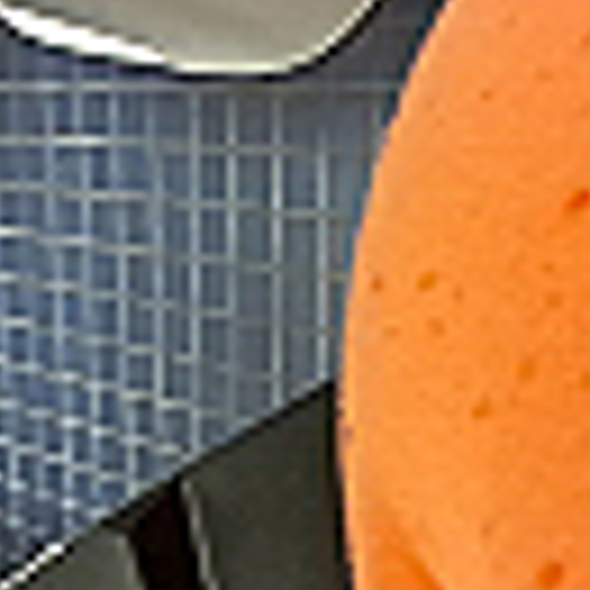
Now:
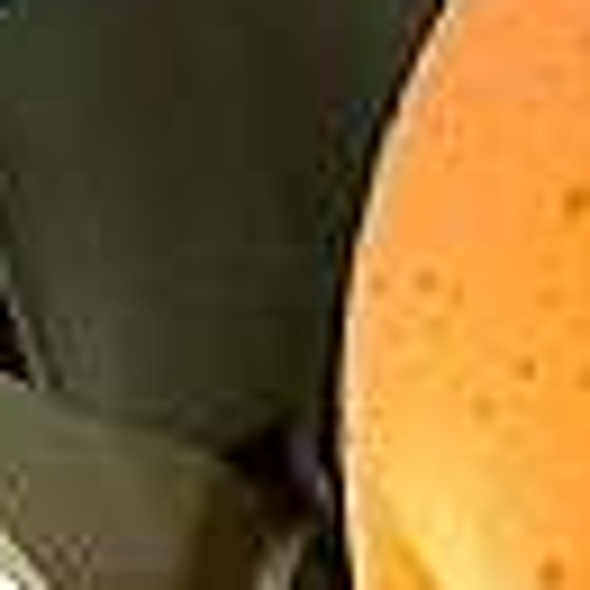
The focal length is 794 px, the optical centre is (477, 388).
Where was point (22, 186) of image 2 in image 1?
[245, 588]
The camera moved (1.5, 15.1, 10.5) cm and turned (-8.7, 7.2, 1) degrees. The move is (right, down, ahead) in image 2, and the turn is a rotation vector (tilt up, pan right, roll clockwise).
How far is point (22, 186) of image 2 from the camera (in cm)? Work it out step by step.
Same point in image 1: (245, 588)
Lens distortion: small
With the camera's turn undone = (245, 588) rotated by (8.7, -7.2, -1) degrees = (143, 474)
Disparity in y = 474 - 186 = 288 px
Pixels from centre = 474 - 388 = 86 px
Depth = (focal length * move down - pixels from centre * move ahead) / disparity = (794 * 15.1 - 86 * 10.5) / 288 = (11989.4 - 903) / 288 = 11086.4 / 288 = 38.5 cm
